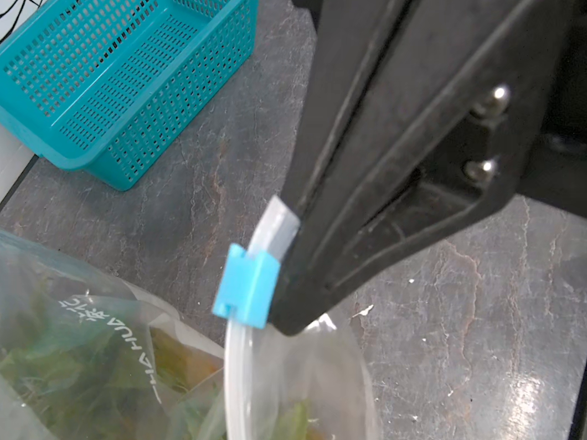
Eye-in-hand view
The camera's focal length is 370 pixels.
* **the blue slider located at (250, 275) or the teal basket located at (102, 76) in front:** blue slider
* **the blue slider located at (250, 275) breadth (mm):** 11
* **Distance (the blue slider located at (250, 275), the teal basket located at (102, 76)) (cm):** 63.6
